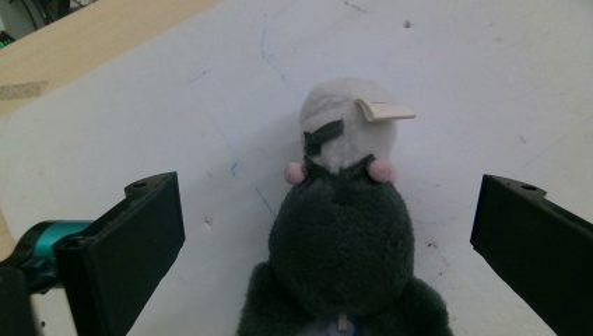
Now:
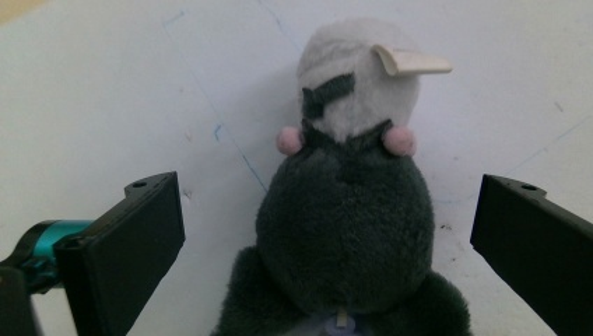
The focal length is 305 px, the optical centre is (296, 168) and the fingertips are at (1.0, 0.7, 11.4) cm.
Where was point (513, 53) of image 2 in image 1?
[480, 97]
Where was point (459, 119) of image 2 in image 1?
[437, 152]
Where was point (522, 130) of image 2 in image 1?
[493, 160]
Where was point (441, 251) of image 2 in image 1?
[429, 266]
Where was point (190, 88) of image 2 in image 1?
[211, 133]
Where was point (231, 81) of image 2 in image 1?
[245, 127]
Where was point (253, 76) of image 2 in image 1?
[263, 122]
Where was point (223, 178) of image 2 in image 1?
[239, 207]
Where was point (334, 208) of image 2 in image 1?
[330, 224]
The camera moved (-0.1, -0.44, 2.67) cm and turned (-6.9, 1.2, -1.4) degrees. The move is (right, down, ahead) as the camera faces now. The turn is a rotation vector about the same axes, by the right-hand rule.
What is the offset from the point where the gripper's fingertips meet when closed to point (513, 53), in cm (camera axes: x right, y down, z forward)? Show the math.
Same point in image 1: (480, 97)
Lens distortion: small
With the camera's turn undone = (480, 97) rotated by (6.9, -1.2, 1.4) degrees = (480, 63)
Parallax in x = 480 - 513 = -33 px
Pixels from centre = 480 - 296 = 184 px
Depth = (focal length · move right - pixels from centre · move ahead) / parallax = (305 · (-0.1) - 184 · 2.67) / (-33) = (-30.5 - 491.28) / (-33) = -521.78 / (-33) = 15.8 cm
Right of the camera ≈ 11.4 cm
Down from the camera ≈ -6.0 cm
From the fingertips = (right, down, depth) - fingertips = (11.4, -6.0, 15.8) - (1.0, 0.7, 11.4) = (10.4, -6.7, 4.4) cm
If I closed now, would that point be between the fingertips? no
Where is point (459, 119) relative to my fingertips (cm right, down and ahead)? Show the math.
Same point in image 1: (437, 152)
Lens distortion: small
With the camera's turn undone = (437, 152) rotated by (6.9, -1.2, 1.4) degrees = (432, 118)
Parallax in x = 432 - 459 = -27 px
Pixels from centre = 432 - 296 = 136 px
Depth = (focal length · move right - pixels from centre · move ahead) / parallax = (305 · (-0.1) - 136 · 2.67) / (-27) = (-30.5 - 363.12) / (-27) = -393.62 / (-27) = 14.6 cm
Right of the camera = (x - centre x) · depth / focal length = (459 - 296) · 14.6 / 305 = 7.8 cm
Down from the camera = (y - centre y) · depth / focal length = (119 - 168) · 14.6 / 305 = -2.3 cm
From the fingertips = (right, down, depth) - fingertips = (7.8, -2.3, 14.6) - (1.0, 0.7, 11.4) = (6.8, -3.0, 3.2) cm
If I closed now, would that point be between the fingertips? no
